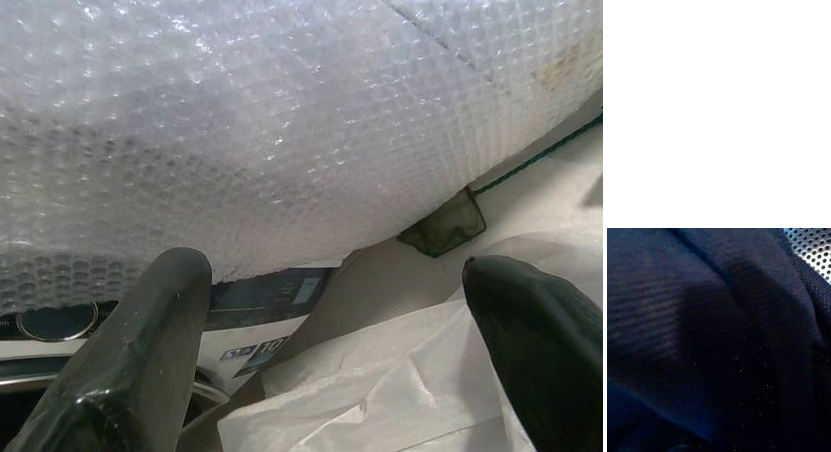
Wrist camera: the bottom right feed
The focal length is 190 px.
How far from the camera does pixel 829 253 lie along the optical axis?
38.9cm

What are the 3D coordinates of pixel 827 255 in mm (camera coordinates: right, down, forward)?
(235, -183, 393)

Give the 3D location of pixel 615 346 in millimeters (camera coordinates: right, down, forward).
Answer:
(-25, 1, 47)

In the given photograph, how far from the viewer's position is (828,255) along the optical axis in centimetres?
39.1

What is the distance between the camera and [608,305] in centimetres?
4.5

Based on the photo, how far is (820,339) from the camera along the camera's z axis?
7.0cm

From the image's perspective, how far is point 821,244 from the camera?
396 mm

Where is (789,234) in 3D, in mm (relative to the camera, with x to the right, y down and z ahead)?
(162, -242, 421)

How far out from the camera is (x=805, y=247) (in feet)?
1.334

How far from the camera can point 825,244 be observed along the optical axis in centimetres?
39.2

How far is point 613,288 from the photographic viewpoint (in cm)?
4.6

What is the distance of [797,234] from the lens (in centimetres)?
41.5
